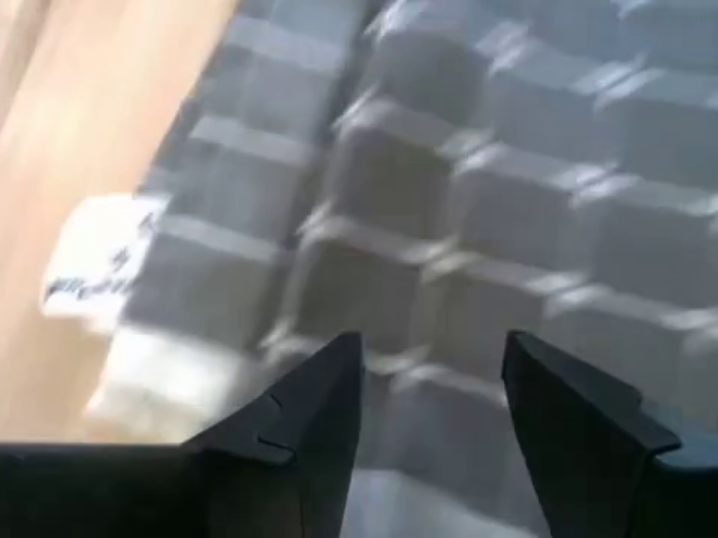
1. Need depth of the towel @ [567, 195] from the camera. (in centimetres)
14.0
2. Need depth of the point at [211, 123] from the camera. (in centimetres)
16.1
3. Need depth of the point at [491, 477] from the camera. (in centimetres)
12.9
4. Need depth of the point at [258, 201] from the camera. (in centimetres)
15.3
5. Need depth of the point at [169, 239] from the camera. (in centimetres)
15.5
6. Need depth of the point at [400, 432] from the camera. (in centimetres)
13.4
